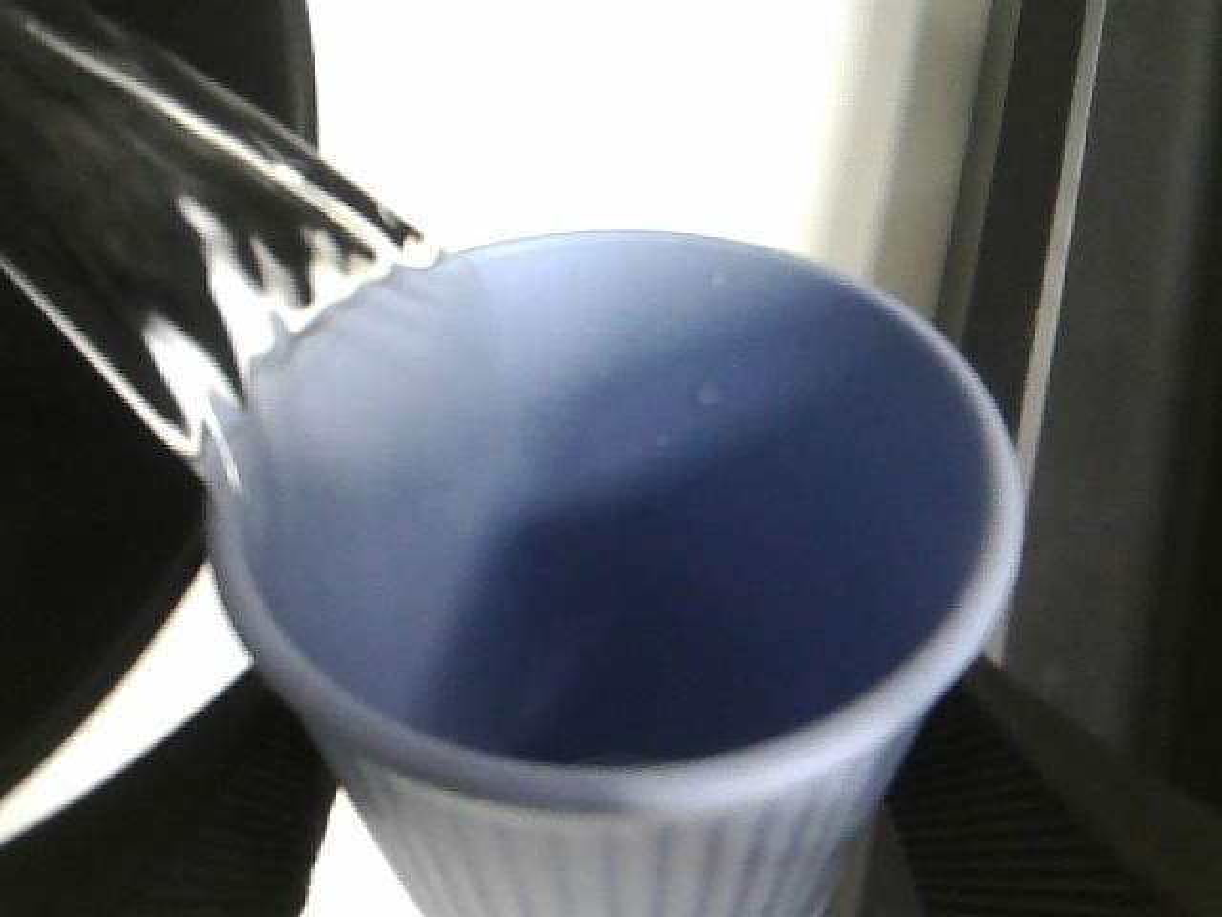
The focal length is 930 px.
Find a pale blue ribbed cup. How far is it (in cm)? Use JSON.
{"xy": [631, 575], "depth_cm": 14.5}
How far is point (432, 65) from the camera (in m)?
0.418
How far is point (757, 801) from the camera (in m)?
0.067
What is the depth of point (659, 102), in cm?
41.0
